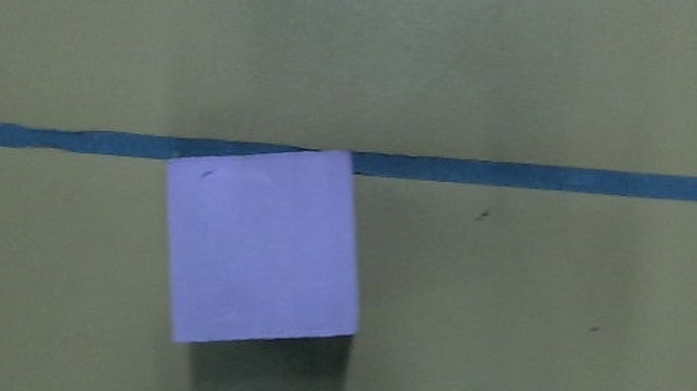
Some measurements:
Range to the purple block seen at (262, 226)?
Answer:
21.5 centimetres
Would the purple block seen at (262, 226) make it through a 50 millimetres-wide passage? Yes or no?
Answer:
no
